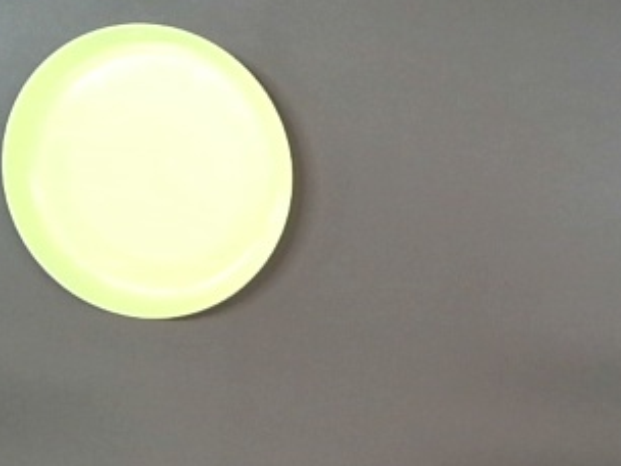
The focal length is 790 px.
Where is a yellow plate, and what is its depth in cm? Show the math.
Pixel: (144, 148)
Edges: (147, 25), (147, 317)
Size in the image = 317 - 25 = 292 px
True size ≈ 18.6 cm
Distance from the camera = focal length * true size / size in the image = 790 * 18.6 / 292 = 50.3 cm
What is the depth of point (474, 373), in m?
0.54
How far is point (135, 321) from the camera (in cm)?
53.5
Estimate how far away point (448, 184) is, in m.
0.52
